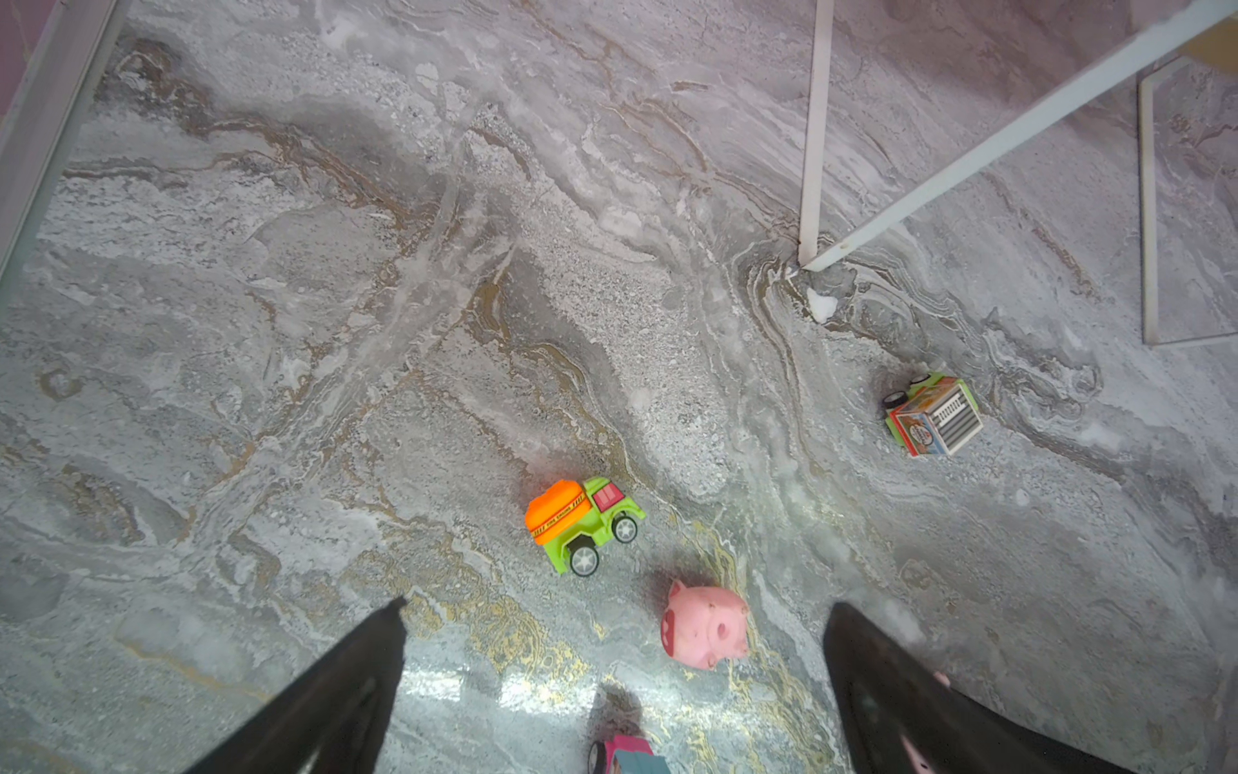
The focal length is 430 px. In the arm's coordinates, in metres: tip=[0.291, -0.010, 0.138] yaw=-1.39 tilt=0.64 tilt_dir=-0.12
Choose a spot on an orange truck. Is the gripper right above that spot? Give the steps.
Orange truck: pixel (582, 514)
Going straight down, the gripper lands at: (565, 533)
Gap right in the image ~ 0.008 m
Gap up in the image ~ 0.008 m
Image right, in the arm's axes = (cos(yaw), sin(yaw)) = (cos(-1.39), sin(-1.39)) = (0.180, -0.984)
Image up, in the arm's axes = (-sin(yaw), cos(yaw)) = (0.984, 0.180)
Move = gap right * image right + gap up * image up = 0.008 * (0.180, -0.984) + 0.008 * (0.984, 0.180) = (0.009, -0.006) m
New position = tip + move = (0.291, -0.010) + (0.009, -0.006) = (0.300, -0.016) m
Distance to move = sqrt(0.009**2 + (-0.006)**2) = 0.011 m
Lined up (within 0.02 m)? 0.011 < 0.02, so yes
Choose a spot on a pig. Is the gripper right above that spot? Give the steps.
Pig: pixel (707, 614)
Going straight down, the gripper lands at: (565, 533)
Gap right in the image ~ 0.066 m
Gap up in the image ~ -0.036 m
Image right, in the arm's axes = (cos(yaw), sin(yaw)) = (cos(-1.39), sin(-1.39)) = (0.180, -0.984)
Image up, in the arm's axes = (-sin(yaw), cos(yaw)) = (0.984, 0.180)
Move = gap right * image right + gap up * image up = 0.066 * (0.180, -0.984) + (-0.036) * (0.984, 0.180) = (-0.024, -0.071) m
New position = tip + move = (0.291, -0.010) + (-0.024, -0.071) = (0.267, -0.081) m
Distance to move = sqrt((-0.024)**2 + (-0.071)**2) = 0.075 m
Lined up (within 0.02 m)? 0.075 >= 0.02, so no
